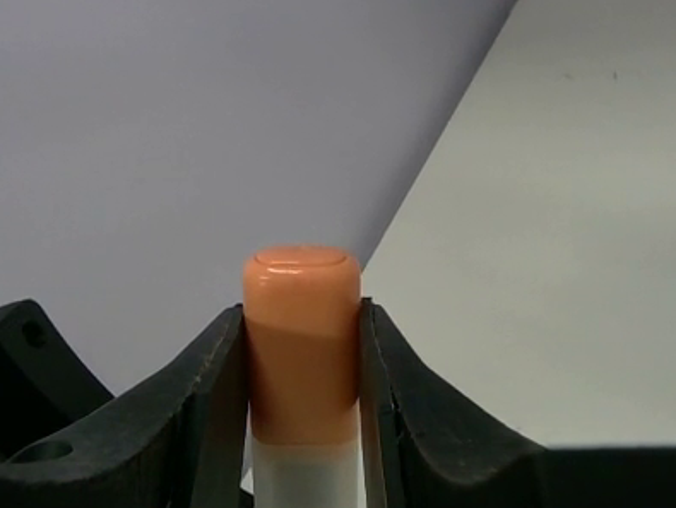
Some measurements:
Operator: Taking 2 m as the threshold, is point [373, 55] beyond it from the camera? Reply YES or NO.
Robot: NO
Operator: camera to point [550, 365] distance pls
I need it in meters. Number only.
Robot: 0.468
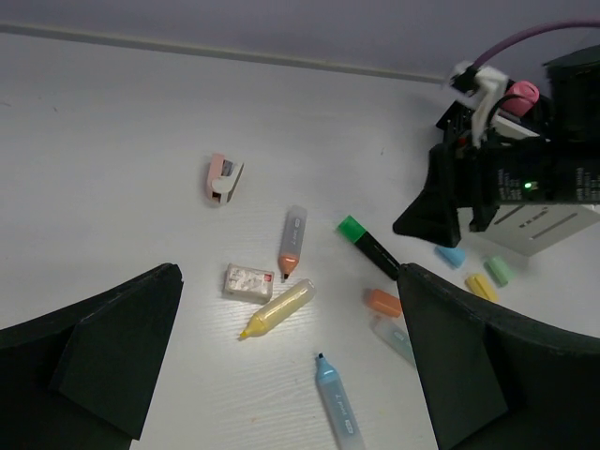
Operator: Taking 0.3 m as the threshold, is point [515, 111] beyond it from the camera? Reply YES or NO.
Robot: YES
Operator: camera to point [211, 348] distance pls
I need it in meters. Number only.
Robot: 0.373
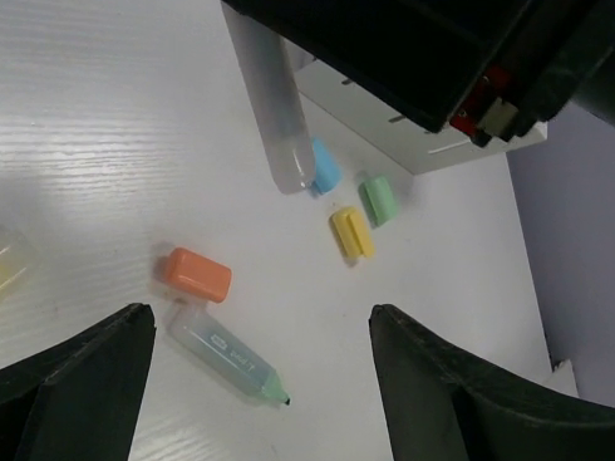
Operator: Taking 0.06 m as the threshold, is point [291, 11] beyond it from the camera? Reply YES or NO.
Robot: YES
Operator: camera to point [463, 123] distance pls
I need it in meters. Number only.
Robot: 0.146
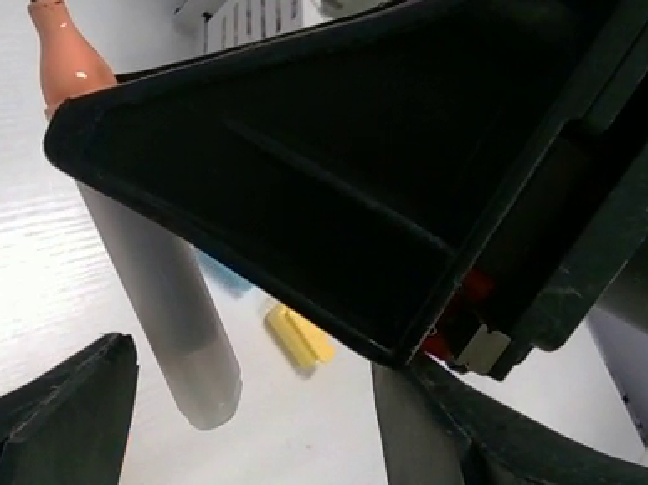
Operator: Taking 0.2 m as the threshold, is point [164, 484] beyond it from the camera? Reply YES or NO.
Robot: YES
Operator: camera to point [325, 49] distance pls
I need it in meters. Number only.
Robot: 0.113
